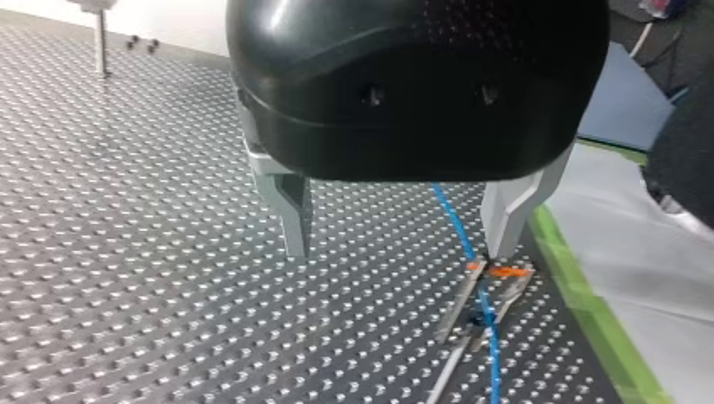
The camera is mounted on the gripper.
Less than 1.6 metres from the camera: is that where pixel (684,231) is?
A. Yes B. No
A
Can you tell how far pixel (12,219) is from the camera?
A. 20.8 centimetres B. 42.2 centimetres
B
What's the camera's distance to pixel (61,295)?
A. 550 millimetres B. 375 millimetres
B
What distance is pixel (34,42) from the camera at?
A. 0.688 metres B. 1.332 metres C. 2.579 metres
A
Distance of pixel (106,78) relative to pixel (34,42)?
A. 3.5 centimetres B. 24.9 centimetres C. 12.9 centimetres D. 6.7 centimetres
C
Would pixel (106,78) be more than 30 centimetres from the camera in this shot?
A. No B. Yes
B
